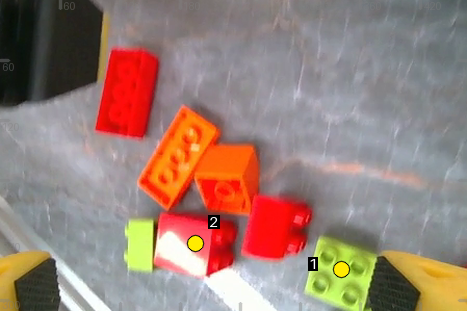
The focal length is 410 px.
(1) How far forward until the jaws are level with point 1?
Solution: 91 mm
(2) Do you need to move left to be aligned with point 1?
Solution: no
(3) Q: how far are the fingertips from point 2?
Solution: 155 mm
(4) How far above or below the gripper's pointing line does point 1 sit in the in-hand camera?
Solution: down 96 mm
